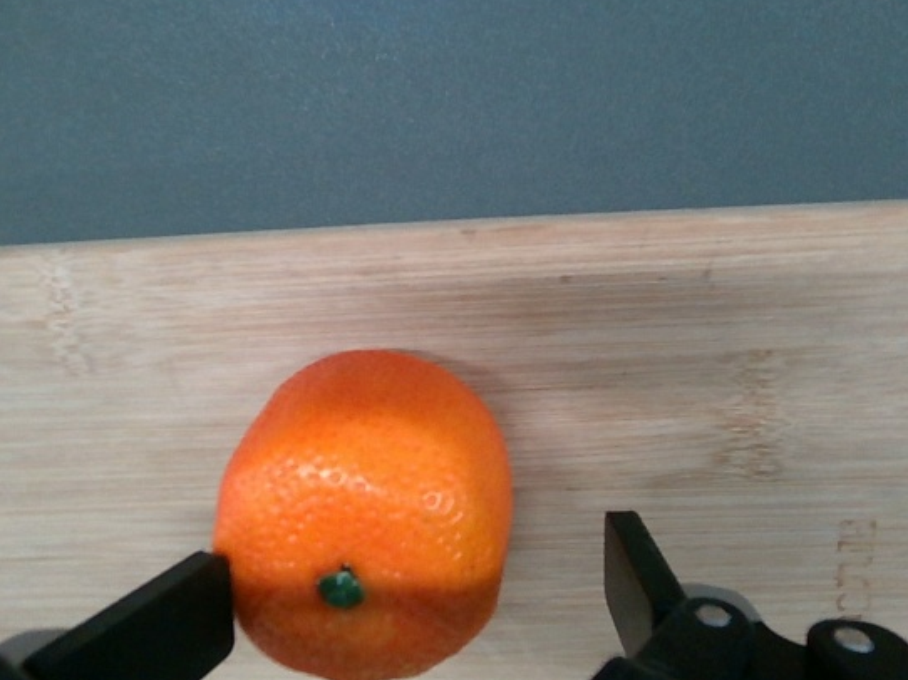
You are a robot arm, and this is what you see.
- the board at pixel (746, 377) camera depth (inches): 6.6
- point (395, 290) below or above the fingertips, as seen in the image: above
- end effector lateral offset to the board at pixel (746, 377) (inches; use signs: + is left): -3.3
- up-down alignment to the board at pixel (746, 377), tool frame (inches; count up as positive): 1.7
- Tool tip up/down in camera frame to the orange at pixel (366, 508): up
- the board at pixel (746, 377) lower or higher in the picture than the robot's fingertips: higher
